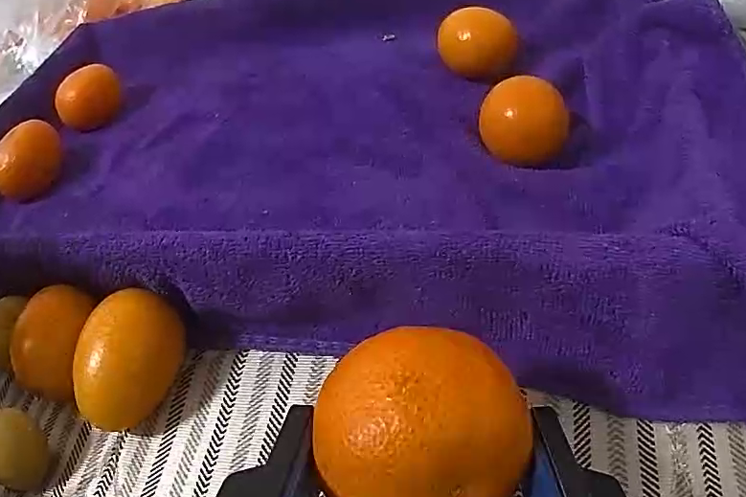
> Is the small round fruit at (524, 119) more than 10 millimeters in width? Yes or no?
yes
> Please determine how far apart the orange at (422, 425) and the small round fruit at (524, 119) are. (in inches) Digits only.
5
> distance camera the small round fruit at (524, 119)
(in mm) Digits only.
184
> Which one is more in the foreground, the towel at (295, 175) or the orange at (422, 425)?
orange
